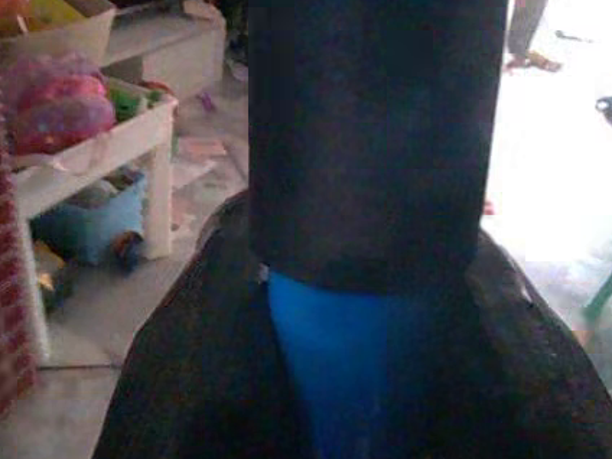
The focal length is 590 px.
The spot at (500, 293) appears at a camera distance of 0.07 m.
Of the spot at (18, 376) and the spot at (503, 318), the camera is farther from the spot at (18, 376).
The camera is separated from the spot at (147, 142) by 1.22 m.
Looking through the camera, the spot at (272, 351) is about 0.06 m away.
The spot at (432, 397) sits 0.07 m from the camera.
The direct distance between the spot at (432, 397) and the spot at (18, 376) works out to 1.08 m.
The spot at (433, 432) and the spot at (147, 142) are 1.21 m apart.
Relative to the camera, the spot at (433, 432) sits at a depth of 0.07 m.
